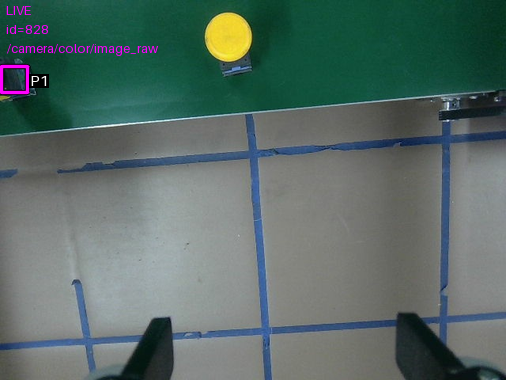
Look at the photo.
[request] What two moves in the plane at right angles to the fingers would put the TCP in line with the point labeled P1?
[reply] It needs 25.4 cm to the left and 14.5 cm up.
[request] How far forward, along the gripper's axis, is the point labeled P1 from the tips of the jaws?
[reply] It's 22.4 cm.
